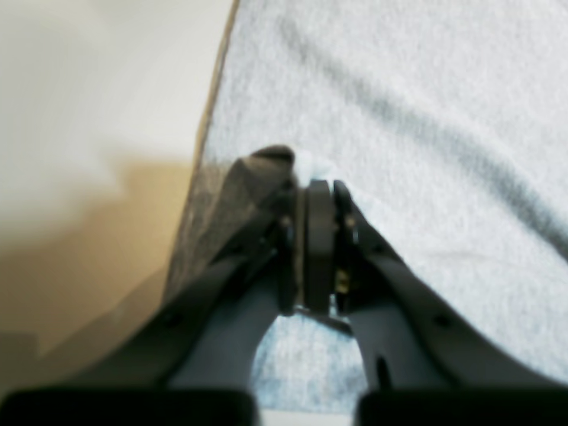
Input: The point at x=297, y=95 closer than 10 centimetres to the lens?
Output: No
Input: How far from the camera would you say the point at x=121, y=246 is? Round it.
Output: Roughly 14 centimetres
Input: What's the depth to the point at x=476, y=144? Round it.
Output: Roughly 17 centimetres
